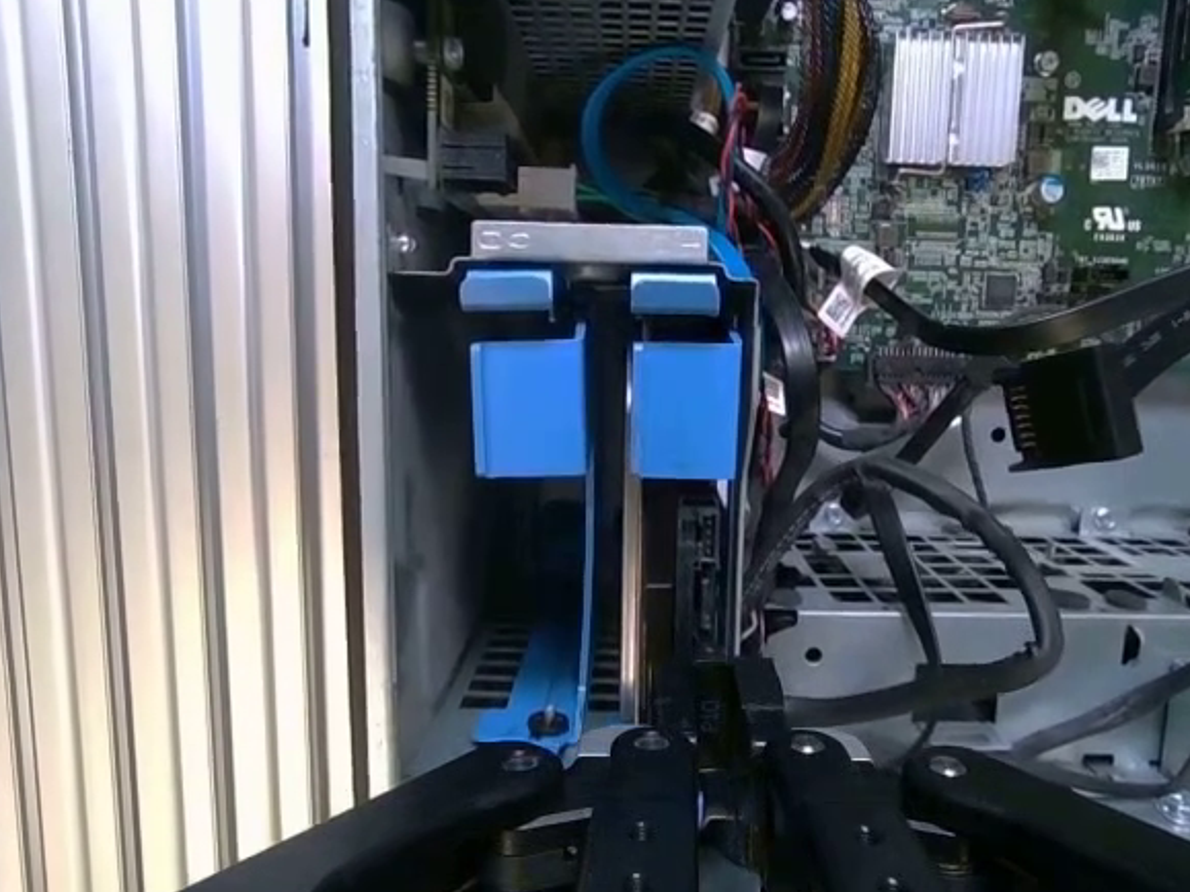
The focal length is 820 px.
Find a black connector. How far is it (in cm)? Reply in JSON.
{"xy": [1069, 403], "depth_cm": 9.8}
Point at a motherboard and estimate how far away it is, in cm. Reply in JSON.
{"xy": [1110, 194], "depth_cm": 28.3}
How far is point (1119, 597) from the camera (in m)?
0.233
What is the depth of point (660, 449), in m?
0.155
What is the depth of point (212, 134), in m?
0.297
